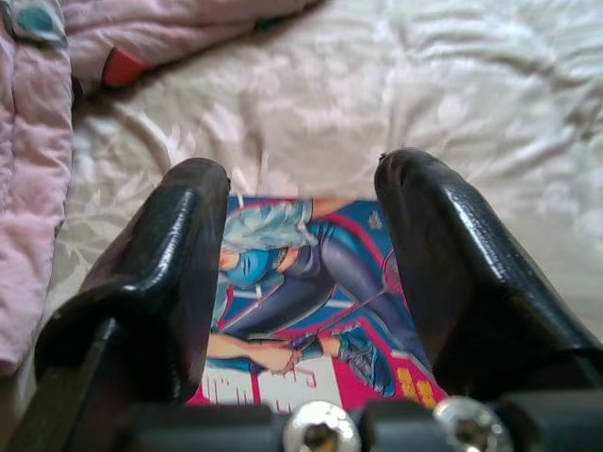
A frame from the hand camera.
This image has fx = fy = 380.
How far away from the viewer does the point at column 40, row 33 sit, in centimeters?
33.3
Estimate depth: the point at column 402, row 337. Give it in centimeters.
20.5
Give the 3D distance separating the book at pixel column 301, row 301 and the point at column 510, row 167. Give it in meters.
0.192
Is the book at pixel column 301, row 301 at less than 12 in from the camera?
Yep.
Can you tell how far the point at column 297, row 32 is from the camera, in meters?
0.424
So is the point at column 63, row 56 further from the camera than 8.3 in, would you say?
Yep.
